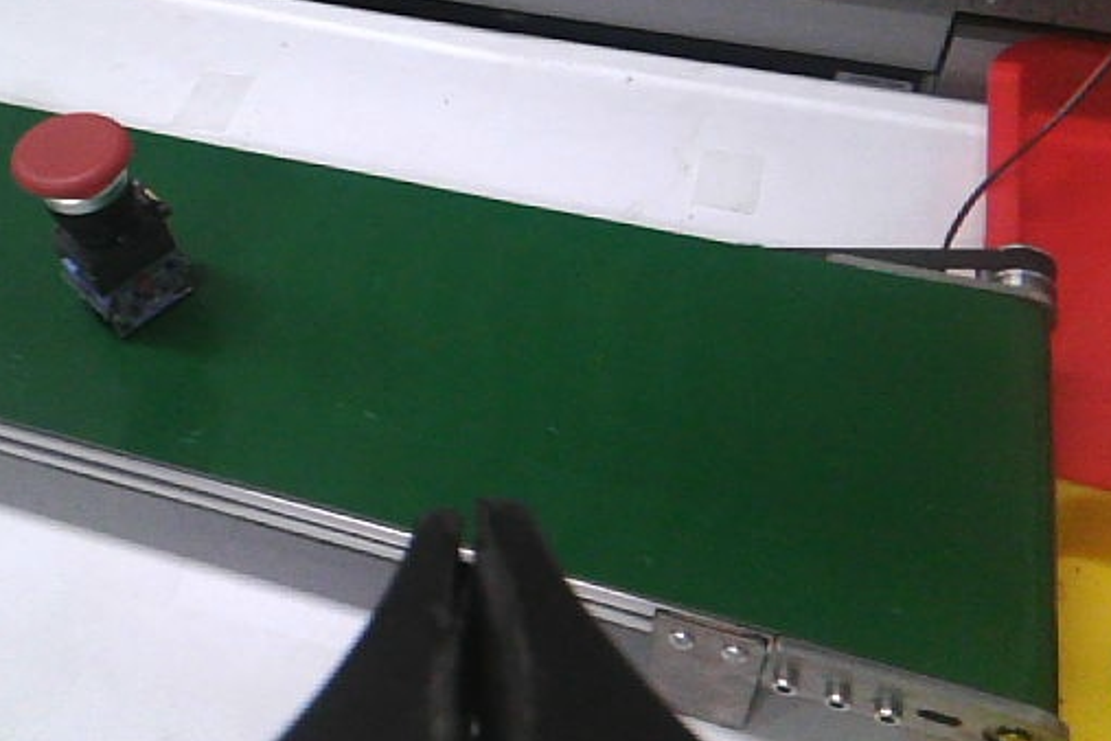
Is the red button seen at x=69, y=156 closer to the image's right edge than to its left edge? no
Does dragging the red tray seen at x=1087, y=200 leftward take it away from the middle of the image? no
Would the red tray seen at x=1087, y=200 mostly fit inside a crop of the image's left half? no
